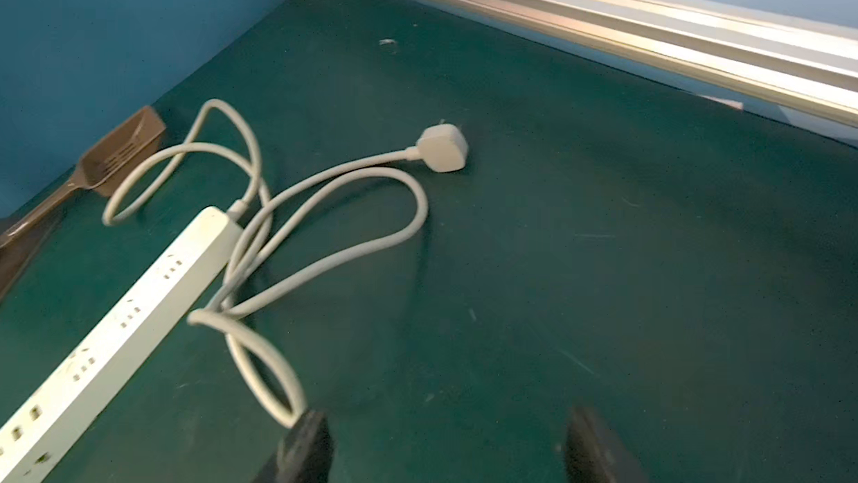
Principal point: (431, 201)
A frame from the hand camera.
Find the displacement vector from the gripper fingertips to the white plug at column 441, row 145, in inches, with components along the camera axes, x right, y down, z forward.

(0.1, -3.0, 10.5)

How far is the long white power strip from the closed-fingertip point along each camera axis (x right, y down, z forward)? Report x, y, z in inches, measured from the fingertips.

(-11.3, 4.9, 8.8)

